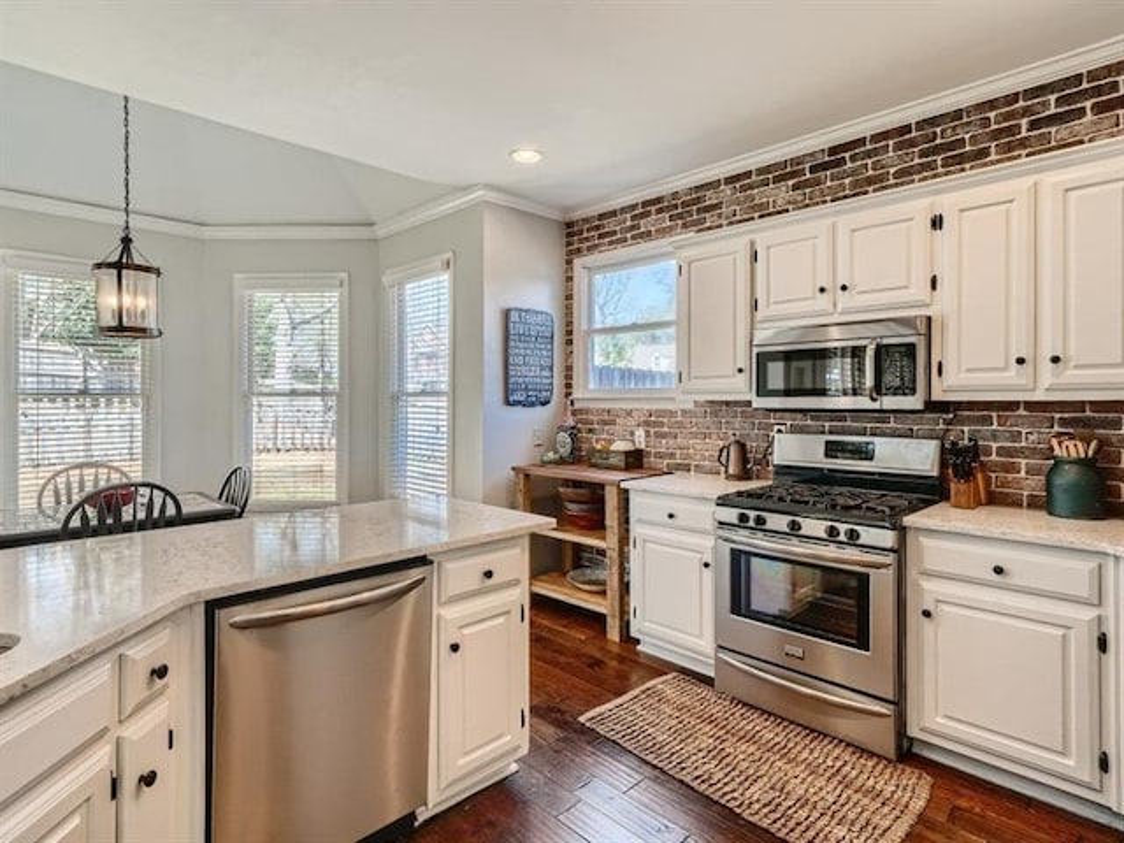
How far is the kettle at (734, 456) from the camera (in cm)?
339.8
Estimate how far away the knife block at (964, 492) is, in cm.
253.1
